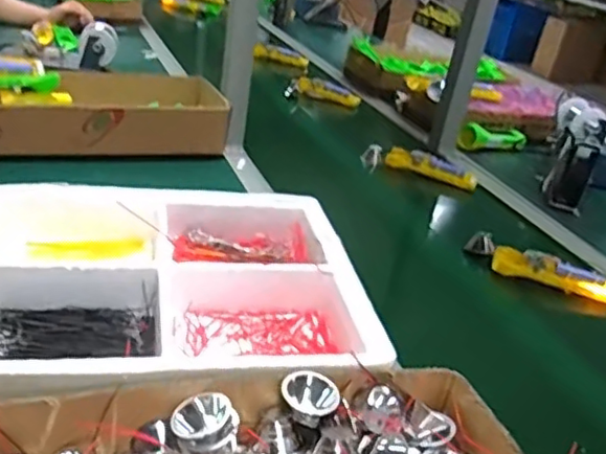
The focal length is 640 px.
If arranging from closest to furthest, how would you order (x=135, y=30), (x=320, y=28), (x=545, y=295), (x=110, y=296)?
(x=110, y=296) < (x=545, y=295) < (x=135, y=30) < (x=320, y=28)

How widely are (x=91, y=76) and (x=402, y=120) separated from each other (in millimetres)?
685

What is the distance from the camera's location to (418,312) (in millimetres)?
1578

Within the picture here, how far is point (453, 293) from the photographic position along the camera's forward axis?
60.40 inches

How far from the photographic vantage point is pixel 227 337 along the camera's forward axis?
0.623m

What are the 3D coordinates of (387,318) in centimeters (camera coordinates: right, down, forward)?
(20.8, 22.6, 158.9)

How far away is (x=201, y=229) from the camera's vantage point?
0.749 m

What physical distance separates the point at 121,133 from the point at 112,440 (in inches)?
23.87

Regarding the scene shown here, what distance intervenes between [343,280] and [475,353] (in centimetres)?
105.2

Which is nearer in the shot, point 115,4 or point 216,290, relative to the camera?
point 216,290

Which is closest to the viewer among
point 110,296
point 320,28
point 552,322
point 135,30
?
point 110,296

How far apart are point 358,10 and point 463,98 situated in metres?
1.334

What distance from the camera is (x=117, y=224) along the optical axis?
2.389 feet

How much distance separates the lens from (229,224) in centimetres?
75.2

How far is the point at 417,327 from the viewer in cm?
158.7

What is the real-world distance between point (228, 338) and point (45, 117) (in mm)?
490

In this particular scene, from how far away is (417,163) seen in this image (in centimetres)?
112.3

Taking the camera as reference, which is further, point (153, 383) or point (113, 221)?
point (113, 221)

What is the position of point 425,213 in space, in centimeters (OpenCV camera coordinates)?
(28.4, -3.0, 150.2)

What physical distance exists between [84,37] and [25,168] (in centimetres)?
32.4

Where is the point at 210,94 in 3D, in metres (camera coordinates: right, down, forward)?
(-0.169, -0.243, 1.168)

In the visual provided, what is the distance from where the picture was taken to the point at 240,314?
2.139 ft

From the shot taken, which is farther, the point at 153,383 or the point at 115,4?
the point at 115,4
